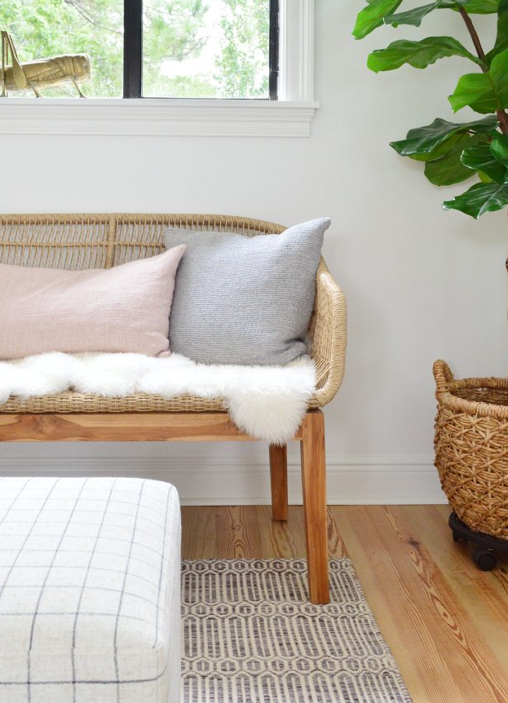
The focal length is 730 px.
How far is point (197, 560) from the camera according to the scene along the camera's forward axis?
1806 millimetres

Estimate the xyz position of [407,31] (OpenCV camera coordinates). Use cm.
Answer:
(45, -95, 215)

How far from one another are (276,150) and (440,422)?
37.0 inches

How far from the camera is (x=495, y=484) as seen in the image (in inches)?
68.9

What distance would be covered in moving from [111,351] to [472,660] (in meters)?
1.05

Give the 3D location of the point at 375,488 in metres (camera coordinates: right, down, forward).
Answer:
(0.38, 0.42, 2.29)

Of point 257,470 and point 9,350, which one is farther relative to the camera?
point 257,470

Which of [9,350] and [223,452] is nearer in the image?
[9,350]

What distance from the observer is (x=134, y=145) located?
2.17 m

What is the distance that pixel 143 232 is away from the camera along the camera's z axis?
7.00 ft

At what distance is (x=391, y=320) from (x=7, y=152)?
1269 millimetres

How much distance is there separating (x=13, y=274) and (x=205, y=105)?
2.47 ft

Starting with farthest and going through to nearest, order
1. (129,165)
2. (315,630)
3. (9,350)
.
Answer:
(129,165)
(9,350)
(315,630)

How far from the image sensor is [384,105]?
2.18 metres

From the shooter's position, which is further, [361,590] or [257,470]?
[257,470]

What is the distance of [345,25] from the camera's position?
2157 mm

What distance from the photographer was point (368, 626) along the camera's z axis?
5.00 feet

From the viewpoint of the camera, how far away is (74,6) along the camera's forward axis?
2.26m

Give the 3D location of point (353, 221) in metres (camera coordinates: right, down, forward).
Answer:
(0.30, -0.40, 2.23)

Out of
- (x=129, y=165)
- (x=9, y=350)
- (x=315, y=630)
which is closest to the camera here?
(x=315, y=630)

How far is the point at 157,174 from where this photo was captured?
219 cm

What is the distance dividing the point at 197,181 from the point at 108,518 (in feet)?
4.79

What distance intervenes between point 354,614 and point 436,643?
18 cm
